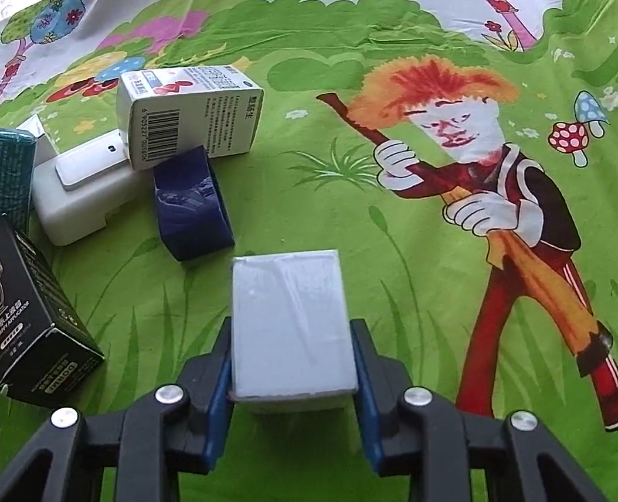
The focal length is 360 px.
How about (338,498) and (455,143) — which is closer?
(338,498)

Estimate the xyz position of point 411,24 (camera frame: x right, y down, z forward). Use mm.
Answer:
(91, -196, 260)

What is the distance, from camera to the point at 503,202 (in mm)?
167

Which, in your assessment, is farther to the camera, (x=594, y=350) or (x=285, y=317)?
(x=594, y=350)

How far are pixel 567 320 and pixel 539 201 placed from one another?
0.07 meters

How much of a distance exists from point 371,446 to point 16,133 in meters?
0.20

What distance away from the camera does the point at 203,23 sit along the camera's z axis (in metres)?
0.29

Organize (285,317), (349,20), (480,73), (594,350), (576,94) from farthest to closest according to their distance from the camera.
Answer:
(349,20)
(480,73)
(576,94)
(594,350)
(285,317)

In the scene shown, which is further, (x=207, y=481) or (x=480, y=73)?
(x=480, y=73)

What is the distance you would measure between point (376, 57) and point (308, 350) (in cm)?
23.2

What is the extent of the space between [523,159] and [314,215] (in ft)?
0.43

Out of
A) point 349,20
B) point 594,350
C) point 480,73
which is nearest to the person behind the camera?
point 594,350

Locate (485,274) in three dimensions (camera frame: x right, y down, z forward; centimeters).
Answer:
(7.9, 1.1, 14.7)

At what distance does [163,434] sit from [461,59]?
296 millimetres

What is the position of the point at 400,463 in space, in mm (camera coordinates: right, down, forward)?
(20, 45, 66)

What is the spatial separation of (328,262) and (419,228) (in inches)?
2.83

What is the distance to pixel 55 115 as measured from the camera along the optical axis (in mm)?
246

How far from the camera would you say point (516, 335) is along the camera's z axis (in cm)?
13.1

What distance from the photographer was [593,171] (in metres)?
0.17

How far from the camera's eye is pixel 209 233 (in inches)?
5.84

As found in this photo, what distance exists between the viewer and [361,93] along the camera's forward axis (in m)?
0.22

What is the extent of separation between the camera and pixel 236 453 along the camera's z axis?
0.375 feet

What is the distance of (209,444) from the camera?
68 mm
